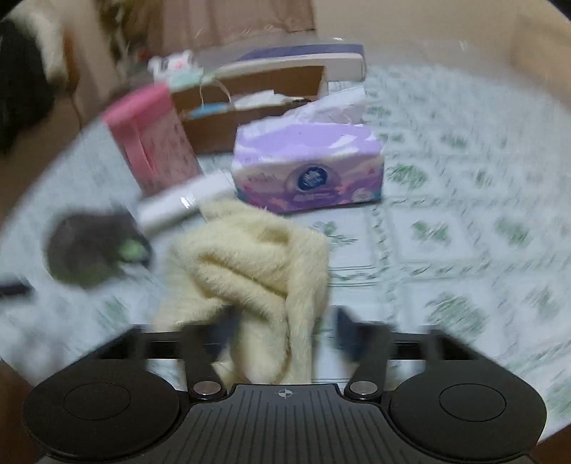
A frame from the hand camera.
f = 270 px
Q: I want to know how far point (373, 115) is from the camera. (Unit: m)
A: 0.371 meters
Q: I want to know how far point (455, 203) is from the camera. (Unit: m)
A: 0.233 meters
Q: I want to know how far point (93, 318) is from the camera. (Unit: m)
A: 0.216 meters
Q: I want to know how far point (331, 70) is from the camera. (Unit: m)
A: 0.493 meters
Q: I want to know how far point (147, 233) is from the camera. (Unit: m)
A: 0.275 meters
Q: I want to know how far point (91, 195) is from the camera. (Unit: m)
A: 0.372 meters
